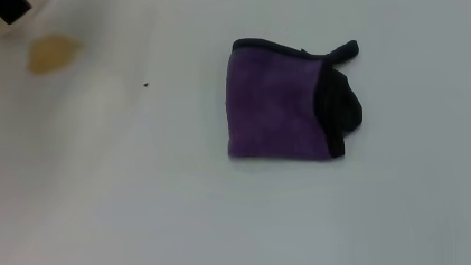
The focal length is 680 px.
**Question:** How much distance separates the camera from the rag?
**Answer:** 0.569 m

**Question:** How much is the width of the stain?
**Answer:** 0.044 m

